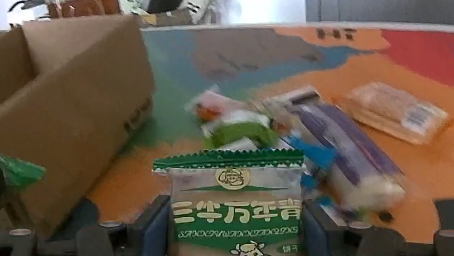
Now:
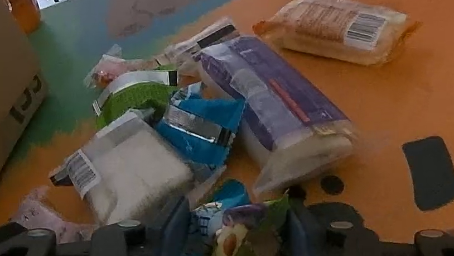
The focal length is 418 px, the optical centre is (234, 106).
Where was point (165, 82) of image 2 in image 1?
[264, 124]
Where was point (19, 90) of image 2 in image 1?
[133, 100]
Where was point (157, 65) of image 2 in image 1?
[257, 110]
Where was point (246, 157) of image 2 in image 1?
[326, 189]
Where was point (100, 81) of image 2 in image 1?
[204, 111]
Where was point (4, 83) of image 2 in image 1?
[125, 91]
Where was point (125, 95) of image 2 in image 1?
[237, 127]
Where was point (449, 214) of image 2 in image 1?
out of view
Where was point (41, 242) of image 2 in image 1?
on the gripper
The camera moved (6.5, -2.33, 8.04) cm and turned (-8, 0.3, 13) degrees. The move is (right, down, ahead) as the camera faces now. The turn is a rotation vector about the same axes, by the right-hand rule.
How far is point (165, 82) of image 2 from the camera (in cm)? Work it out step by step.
Match in image 1: (264, 124)
Lens distortion: small
Without the rotation = (264, 124) rotated by (8, -0.3, -13) degrees = (259, 59)
Disparity in x = 259 − 165 = 94 px
Pixels from centre = 259 − 234 = 25 px
Depth = (focal length × move right − pixels from centre × move ahead) / disparity = (418 × 6.5 − 25 × 8.04) / 94 = (2717 − 201) / 94 = 2516 / 94 = 26.8 cm
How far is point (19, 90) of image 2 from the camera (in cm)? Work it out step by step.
Match in image 1: (133, 100)
Lens distortion: too large to triangulate
Estimated depth ≈ 28.6 cm
